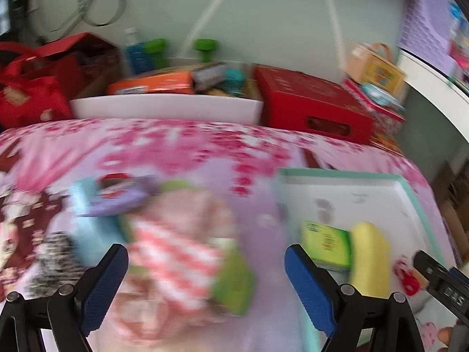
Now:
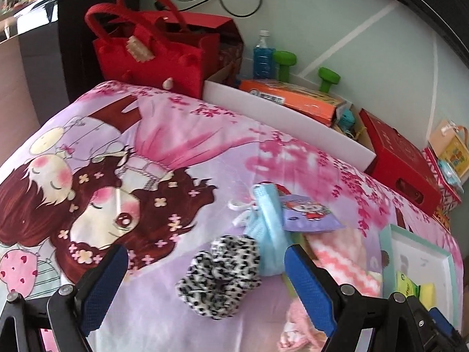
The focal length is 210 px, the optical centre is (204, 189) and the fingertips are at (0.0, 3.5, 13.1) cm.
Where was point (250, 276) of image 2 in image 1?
[60, 267]
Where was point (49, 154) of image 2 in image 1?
out of view
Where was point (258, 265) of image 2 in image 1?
[69, 256]
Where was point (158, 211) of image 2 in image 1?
[28, 231]
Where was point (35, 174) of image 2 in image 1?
out of view
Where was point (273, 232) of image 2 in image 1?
[89, 221]
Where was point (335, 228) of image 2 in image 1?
[137, 201]
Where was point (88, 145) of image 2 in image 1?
out of view
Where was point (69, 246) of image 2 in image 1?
out of view
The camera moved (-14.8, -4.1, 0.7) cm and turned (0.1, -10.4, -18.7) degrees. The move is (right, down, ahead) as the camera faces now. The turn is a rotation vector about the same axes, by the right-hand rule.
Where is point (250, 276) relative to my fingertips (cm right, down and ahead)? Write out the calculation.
Same point in image 1: (60, 267)
Lens distortion: too large to triangulate
Depth by eye ≈ 16.1 cm
Right of the camera ≈ 3.8 cm
Down from the camera ≈ 7.2 cm
From the fingertips = (right, down, depth) - fingertips = (3.8, 7.2, 16.1) - (0.0, 3.5, 13.1) = (3.8, 3.7, 3.0) cm
Would closing now pinch that exact spot? no
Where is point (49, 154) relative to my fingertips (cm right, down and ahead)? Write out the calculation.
Same point in image 1: out of view, so can't triangulate
Depth by eye ≈ 23.7 cm
Right of the camera ≈ -22.1 cm
Down from the camera ≈ -5.0 cm
From the fingertips = (right, down, depth) - fingertips = (-22.1, -5.0, 23.7) - (0.0, 3.5, 13.1) = (-22.1, -8.5, 10.6) cm
Would closing now pinch that exact spot? no
